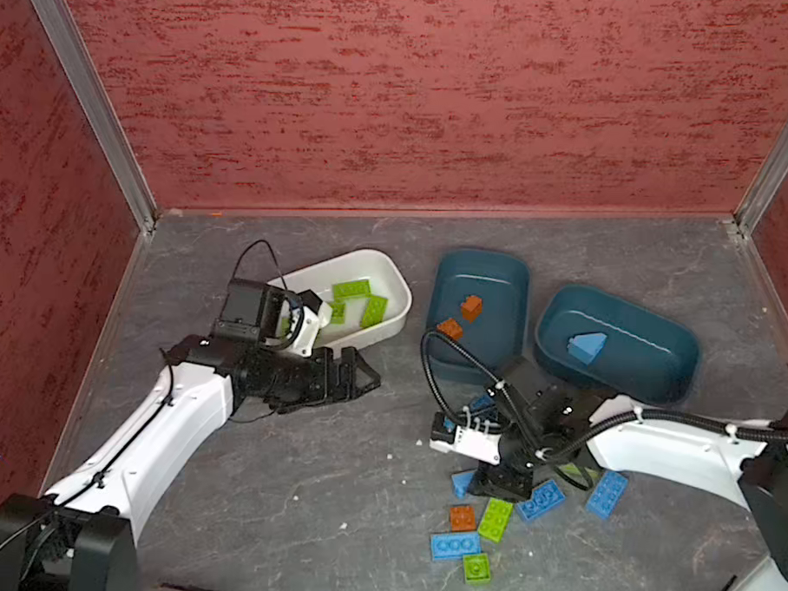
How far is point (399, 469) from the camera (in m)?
0.915
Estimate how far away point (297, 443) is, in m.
0.936
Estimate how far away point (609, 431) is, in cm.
61.3
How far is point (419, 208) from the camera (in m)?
1.284
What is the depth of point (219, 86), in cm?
106.1
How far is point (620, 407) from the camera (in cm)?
63.1
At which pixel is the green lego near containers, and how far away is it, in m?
(348, 290), 1.124 m
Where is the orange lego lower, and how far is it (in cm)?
(462, 519), 85.0 cm
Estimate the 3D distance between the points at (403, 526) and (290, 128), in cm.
69.3
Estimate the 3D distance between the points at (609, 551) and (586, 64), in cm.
73.8
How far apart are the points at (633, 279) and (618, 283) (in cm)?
2.8
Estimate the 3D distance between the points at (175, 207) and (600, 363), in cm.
88.6
